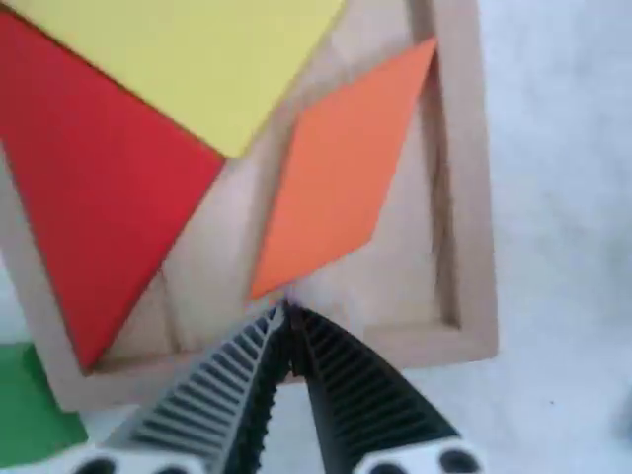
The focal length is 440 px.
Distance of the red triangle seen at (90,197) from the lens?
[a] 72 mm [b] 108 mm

b

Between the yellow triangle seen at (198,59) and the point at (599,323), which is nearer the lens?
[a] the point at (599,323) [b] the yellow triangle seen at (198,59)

b

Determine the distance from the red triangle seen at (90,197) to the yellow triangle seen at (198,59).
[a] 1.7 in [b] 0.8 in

a

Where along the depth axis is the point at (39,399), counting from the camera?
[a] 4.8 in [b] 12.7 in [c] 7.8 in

a

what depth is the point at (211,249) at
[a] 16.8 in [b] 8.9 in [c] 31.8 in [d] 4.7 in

d

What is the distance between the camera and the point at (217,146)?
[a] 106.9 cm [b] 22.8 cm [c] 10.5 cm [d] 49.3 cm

c

